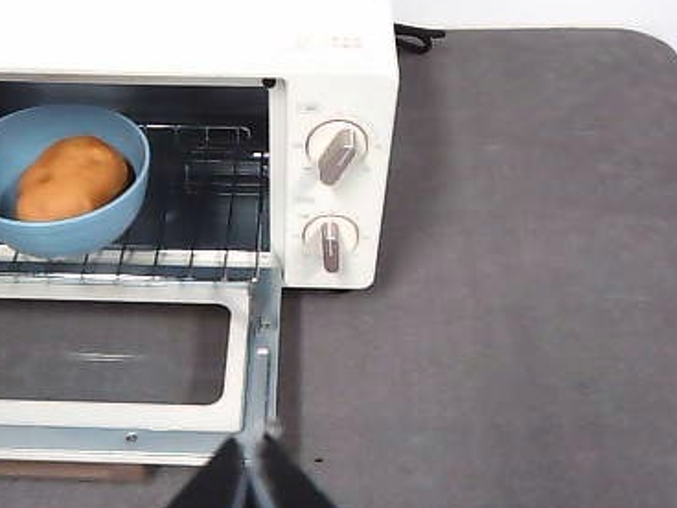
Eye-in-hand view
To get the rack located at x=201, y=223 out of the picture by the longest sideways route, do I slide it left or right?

Right

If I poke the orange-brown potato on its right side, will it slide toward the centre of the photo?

No

